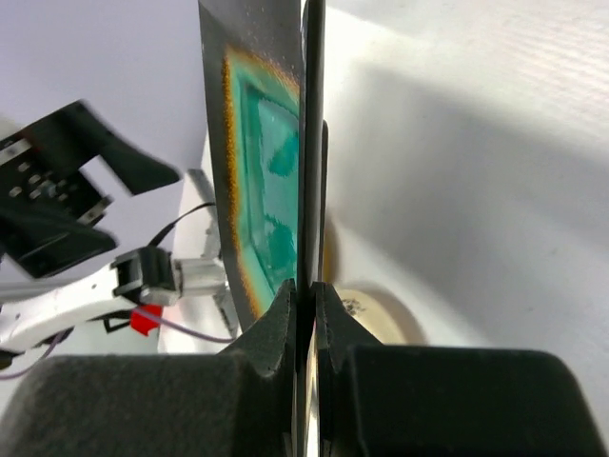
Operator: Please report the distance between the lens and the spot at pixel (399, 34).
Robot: 12.3 inches
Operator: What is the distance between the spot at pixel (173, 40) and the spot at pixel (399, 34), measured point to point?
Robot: 19.4 inches
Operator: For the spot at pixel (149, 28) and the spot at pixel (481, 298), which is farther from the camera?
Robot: the spot at pixel (149, 28)
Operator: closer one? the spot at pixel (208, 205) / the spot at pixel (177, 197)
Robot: the spot at pixel (208, 205)
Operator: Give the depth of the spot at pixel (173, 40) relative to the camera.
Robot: 25.7 inches
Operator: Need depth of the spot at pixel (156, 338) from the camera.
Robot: 45.6 inches
